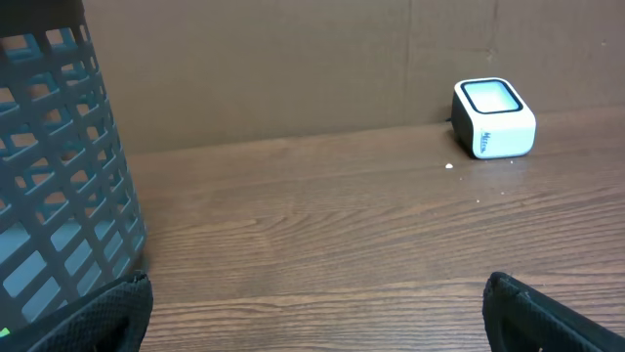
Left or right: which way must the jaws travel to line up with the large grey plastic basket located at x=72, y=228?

left

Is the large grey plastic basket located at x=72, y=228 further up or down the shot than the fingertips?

up

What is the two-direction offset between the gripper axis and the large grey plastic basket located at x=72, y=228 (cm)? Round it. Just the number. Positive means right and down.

(-18, 7)

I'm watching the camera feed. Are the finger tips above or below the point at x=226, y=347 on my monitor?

above

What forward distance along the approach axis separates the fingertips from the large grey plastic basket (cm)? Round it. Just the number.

12

